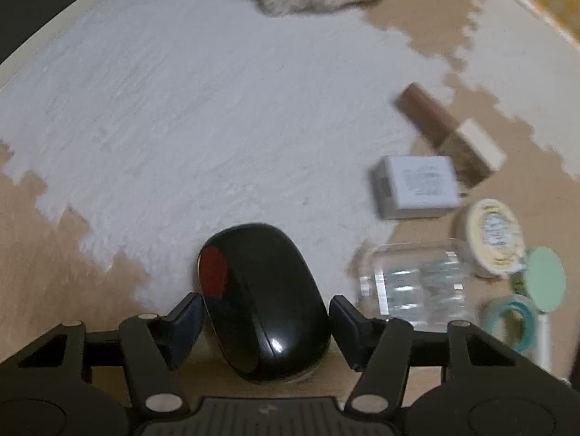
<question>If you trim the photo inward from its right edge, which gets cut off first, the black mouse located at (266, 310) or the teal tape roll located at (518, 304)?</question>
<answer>the teal tape roll</answer>
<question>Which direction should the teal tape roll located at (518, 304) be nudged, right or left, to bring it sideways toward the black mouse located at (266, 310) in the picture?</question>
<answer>left</answer>
